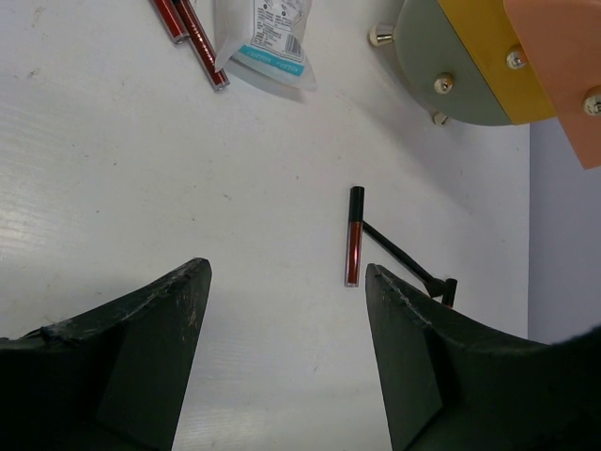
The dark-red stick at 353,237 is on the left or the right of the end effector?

right

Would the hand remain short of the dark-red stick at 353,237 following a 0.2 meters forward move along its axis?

No.

